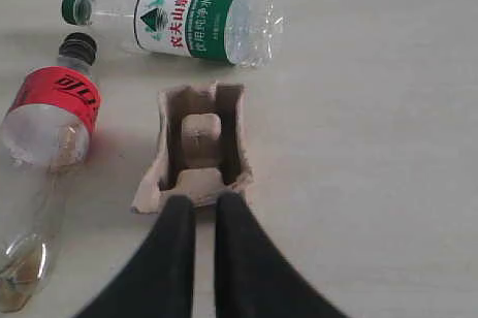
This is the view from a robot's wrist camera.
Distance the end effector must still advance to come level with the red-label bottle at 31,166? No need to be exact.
approximately 8 in
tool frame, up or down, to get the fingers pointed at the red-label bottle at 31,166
down
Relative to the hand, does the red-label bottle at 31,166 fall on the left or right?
left
